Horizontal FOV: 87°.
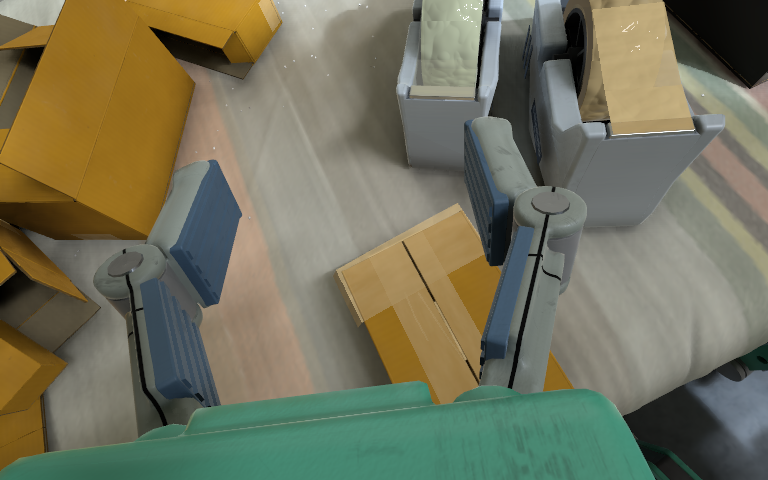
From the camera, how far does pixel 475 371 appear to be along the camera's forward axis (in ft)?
0.93

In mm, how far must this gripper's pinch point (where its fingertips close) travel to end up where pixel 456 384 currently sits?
206

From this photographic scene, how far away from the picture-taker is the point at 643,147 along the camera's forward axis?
272 mm

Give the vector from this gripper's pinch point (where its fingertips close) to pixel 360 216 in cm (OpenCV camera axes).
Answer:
(-1.2, -0.6, 28.0)

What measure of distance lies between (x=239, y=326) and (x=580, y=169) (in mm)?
326

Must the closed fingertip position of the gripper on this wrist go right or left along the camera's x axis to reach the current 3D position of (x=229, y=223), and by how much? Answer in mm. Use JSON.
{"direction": "left", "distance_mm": 37}

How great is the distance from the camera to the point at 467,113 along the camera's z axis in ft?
1.06

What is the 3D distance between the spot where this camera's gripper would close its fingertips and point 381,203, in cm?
28.2

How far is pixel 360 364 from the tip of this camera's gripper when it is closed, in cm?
26.4

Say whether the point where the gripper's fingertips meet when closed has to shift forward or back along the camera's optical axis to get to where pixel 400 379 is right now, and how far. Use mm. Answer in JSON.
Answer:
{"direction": "forward", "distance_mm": 164}

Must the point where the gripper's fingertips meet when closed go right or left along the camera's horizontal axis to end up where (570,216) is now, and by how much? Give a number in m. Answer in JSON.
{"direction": "right", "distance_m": 0.051}

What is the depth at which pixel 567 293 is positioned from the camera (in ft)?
1.15

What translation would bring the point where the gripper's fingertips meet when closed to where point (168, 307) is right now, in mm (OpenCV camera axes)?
(-33, 31, -41)

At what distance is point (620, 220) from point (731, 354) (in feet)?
0.50

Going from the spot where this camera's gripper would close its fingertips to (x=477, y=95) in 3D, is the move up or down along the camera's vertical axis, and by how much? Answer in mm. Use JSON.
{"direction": "up", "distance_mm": 95}

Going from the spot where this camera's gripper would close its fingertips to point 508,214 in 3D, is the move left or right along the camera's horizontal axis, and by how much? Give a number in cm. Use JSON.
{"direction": "right", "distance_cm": 4.2}

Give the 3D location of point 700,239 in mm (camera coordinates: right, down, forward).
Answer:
(274, 0, 348)

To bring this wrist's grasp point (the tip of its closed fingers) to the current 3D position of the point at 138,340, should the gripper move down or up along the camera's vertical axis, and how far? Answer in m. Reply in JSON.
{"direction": "down", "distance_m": 0.036}

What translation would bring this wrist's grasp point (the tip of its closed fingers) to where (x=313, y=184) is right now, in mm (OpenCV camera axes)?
(-63, -42, 301)
